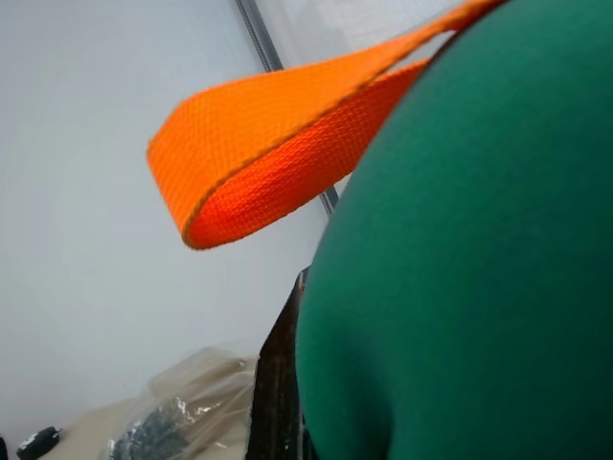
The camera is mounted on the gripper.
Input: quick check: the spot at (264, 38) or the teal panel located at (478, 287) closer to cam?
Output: The teal panel located at (478, 287)
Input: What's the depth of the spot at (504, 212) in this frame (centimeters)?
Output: Roughly 5.3 cm
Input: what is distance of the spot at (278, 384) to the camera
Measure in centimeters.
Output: Roughly 6.6 cm
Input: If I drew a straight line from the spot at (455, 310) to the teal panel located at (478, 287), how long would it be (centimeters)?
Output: Roughly 0.5 cm
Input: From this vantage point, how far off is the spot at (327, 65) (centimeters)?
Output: Roughly 6.7 cm
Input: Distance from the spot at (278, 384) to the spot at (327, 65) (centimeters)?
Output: Roughly 5.7 cm
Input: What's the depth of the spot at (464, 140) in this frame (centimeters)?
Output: Roughly 5.5 cm
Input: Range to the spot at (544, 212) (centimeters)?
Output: Roughly 5.2 cm
